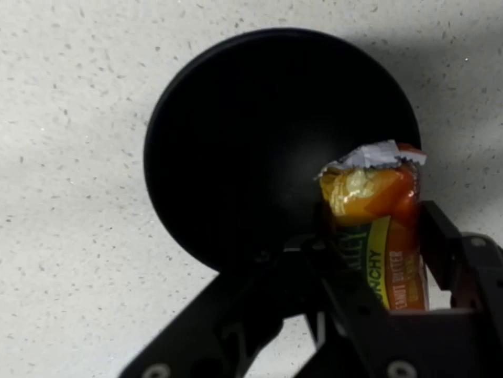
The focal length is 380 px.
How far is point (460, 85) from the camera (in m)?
0.224
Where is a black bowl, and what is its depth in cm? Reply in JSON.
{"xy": [283, 97], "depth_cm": 19.6}
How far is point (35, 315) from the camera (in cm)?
26.4
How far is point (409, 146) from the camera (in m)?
0.161
